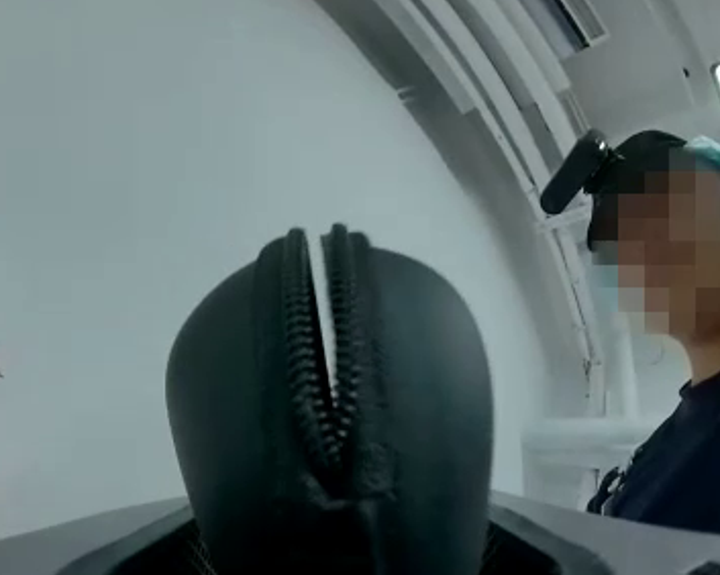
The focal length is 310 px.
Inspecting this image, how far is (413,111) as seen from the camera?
1.478 meters

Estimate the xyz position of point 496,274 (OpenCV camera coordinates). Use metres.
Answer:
(0.727, -0.084, 1.600)

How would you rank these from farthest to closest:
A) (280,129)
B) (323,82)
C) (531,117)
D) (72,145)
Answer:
(531,117) > (323,82) > (280,129) > (72,145)

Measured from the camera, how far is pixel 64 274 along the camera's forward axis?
1.275 ft

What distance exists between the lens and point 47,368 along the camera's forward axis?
332 millimetres

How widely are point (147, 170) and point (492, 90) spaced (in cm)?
144.8

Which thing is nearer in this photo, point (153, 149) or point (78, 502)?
point (78, 502)

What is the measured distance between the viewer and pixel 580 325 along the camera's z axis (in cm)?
172.7

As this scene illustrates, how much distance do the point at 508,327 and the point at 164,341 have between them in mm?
1567

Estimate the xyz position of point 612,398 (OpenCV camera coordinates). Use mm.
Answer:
(1600, 622, 1560)

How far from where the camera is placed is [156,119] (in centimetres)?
58.3

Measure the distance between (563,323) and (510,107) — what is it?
5.674ft

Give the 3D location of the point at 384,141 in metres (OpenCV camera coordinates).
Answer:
(0.100, -0.575, 1.188)

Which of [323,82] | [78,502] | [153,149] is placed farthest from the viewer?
[323,82]

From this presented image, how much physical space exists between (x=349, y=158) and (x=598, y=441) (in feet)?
5.211

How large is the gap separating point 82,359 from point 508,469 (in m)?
1.638

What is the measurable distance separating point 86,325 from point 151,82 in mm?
597

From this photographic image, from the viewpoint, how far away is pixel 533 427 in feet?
4.663

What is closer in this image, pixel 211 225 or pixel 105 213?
pixel 105 213

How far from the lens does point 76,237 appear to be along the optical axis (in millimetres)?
418

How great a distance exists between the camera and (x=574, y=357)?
205.3cm

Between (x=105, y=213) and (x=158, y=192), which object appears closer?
(x=105, y=213)

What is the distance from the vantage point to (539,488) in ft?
4.822
